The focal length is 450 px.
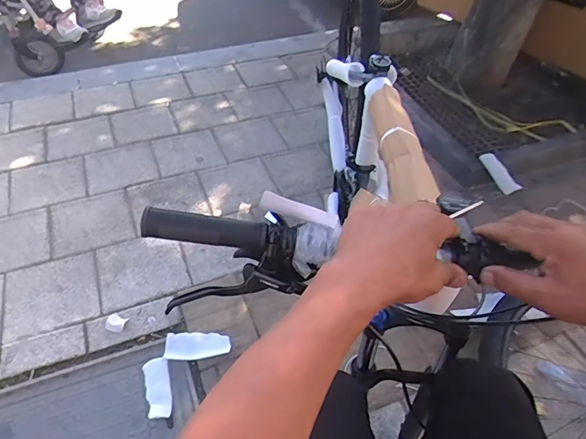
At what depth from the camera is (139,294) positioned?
1290 mm

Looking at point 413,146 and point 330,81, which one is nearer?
point 413,146

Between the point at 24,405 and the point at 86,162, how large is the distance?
2.964 ft

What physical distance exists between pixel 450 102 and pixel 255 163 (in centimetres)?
91.1

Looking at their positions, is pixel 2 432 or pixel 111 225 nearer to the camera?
pixel 2 432

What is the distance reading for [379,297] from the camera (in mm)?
385

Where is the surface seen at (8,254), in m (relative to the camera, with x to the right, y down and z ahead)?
(-0.860, 0.106, 1.364)

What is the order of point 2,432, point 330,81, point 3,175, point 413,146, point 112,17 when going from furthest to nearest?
1. point 112,17
2. point 3,175
3. point 330,81
4. point 2,432
5. point 413,146

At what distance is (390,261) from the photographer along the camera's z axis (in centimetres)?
40.6

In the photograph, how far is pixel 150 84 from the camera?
202.9 centimetres

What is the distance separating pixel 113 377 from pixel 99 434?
0.435 ft

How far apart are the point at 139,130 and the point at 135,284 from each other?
2.457 ft

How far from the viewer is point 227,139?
1761mm

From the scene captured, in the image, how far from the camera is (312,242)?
46.2 centimetres

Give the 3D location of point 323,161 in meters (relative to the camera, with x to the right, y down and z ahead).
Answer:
(0.110, -0.212, 1.660)

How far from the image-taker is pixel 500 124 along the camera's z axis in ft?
6.30

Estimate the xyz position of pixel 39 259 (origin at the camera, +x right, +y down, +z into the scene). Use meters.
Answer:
(-0.760, 0.119, 1.357)

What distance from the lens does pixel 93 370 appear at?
1.12 meters

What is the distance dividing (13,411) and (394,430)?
87.9cm

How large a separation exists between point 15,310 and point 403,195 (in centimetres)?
108.5

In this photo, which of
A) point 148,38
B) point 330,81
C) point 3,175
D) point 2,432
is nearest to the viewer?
point 2,432

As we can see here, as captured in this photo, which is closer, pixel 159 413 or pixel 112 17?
pixel 159 413

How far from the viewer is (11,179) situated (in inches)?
62.73
